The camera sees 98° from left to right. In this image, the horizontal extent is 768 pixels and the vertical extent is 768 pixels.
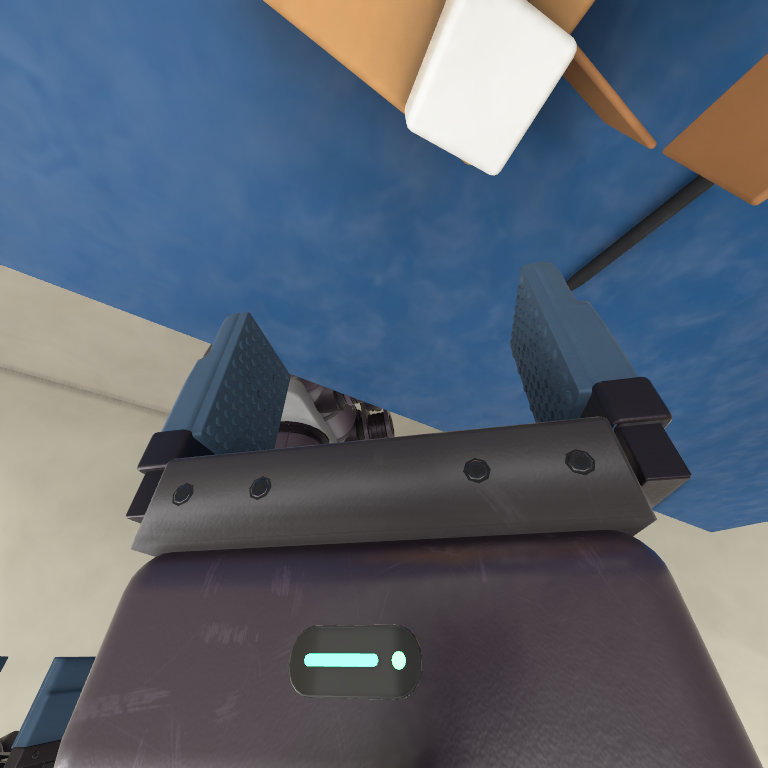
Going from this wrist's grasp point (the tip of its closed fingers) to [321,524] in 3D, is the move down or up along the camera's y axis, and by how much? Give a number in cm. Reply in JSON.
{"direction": "down", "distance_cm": 4.7}

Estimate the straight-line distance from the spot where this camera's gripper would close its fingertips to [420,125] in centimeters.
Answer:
9.1

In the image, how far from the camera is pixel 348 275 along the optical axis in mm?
306

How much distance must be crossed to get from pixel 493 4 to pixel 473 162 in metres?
0.048

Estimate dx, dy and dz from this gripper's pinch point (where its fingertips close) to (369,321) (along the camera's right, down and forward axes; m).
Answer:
(-0.016, -0.044, 0.219)

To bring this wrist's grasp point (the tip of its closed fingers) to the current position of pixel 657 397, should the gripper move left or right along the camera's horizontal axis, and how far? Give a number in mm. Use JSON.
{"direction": "right", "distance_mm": 55}

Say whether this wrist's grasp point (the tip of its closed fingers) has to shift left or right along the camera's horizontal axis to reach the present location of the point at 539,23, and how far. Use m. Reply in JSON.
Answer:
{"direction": "right", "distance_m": 0.054}

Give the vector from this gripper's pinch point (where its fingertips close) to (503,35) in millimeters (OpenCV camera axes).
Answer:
(42, -105, -8)

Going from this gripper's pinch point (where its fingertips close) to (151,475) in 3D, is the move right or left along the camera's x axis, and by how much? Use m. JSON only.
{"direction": "left", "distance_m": 0.060}

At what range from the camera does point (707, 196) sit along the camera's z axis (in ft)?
0.831

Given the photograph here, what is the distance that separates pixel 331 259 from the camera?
29.4cm

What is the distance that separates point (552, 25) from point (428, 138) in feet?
0.175

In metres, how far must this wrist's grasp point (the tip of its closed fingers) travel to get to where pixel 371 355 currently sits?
0.260

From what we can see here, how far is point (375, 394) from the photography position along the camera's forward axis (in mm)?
448

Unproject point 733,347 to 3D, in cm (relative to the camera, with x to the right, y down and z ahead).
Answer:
(39.7, -4.1, 37.9)

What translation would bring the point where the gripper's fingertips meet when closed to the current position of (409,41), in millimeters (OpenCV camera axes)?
(10, -122, 10)

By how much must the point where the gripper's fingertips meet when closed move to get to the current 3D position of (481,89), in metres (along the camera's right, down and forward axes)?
(0.038, -0.096, 0.003)

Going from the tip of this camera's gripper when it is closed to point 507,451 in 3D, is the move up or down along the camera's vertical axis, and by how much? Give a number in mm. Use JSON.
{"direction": "down", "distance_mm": 34}

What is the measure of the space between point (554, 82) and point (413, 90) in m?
0.056

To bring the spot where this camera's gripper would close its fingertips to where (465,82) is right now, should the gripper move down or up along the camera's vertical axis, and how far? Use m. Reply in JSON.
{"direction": "up", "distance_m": 0.097}
